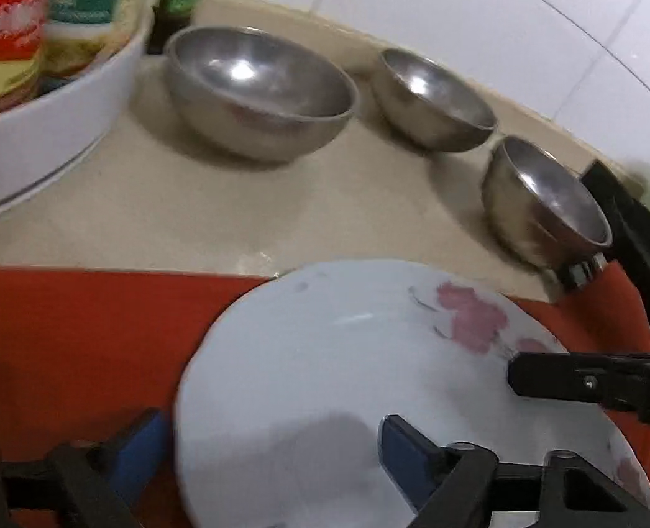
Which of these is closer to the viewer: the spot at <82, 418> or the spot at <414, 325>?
spot at <82, 418>
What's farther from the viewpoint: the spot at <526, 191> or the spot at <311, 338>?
spot at <526, 191>
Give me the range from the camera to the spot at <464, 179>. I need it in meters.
0.384
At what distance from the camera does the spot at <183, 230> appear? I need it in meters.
0.221
